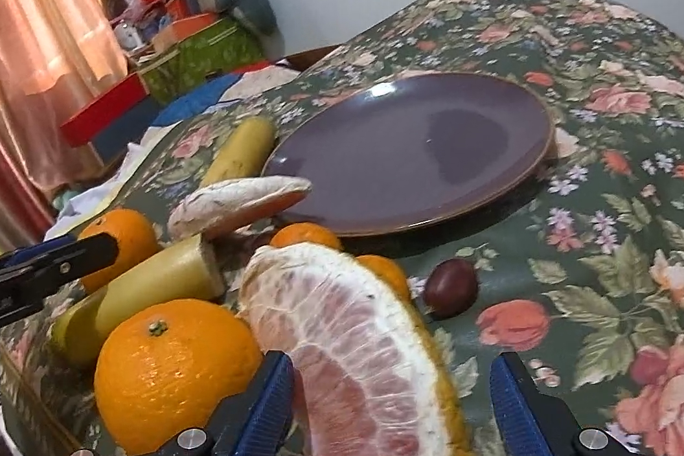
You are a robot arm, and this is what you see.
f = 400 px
**A robot reported the dark fruit at pixel (449, 293) as the less distant object compared with the big round orange at pixel (168, 364). Was that report accurate?**
no

**If both were the same real size, which would look bigger in the photo: the dark fruit at pixel (449, 293) or the big round orange at pixel (168, 364)?**
the big round orange

**If the camera were level and pointing due south, would the dark fruit at pixel (449, 293) be toward the west or east?**
west

**Suppose the camera faces due south. Is the big round orange at pixel (168, 364) on the west or east side of the dark fruit at pixel (449, 293)?**
east

